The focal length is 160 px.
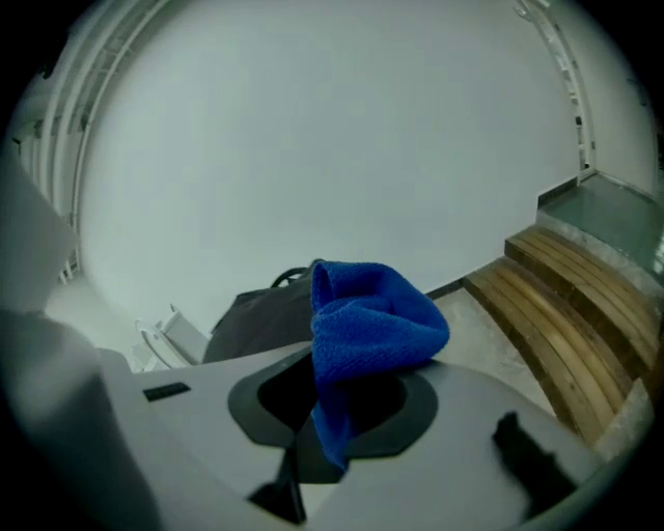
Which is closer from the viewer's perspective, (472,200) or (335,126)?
(335,126)

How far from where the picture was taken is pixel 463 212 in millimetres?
595

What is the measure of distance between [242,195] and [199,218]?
0.978 ft

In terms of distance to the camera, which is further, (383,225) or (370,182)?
(383,225)

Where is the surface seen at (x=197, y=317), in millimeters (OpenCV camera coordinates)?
(-1084, 399, 976)

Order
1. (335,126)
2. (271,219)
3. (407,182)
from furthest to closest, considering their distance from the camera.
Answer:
1. (271,219)
2. (407,182)
3. (335,126)

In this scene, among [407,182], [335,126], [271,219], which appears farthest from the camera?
[271,219]

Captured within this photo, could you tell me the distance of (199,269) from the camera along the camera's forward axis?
30.74 inches

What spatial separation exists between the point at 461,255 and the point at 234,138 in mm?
1211

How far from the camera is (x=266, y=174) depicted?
54.5 cm

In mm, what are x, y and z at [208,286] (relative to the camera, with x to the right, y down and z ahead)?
(-809, 123, 840)

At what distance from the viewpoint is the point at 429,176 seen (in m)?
0.527

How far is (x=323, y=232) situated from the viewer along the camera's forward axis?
0.674 m

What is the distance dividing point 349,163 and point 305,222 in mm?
296

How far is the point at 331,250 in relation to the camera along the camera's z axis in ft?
2.362

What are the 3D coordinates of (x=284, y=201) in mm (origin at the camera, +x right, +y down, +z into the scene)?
(-205, -273, 604)

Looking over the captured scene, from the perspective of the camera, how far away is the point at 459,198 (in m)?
0.562

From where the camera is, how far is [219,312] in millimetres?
936

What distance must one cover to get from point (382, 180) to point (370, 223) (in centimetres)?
18.1

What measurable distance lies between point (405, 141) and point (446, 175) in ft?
0.745

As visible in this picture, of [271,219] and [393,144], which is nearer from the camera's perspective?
[393,144]

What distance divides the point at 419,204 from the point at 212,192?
92.7 cm

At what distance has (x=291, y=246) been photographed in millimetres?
707
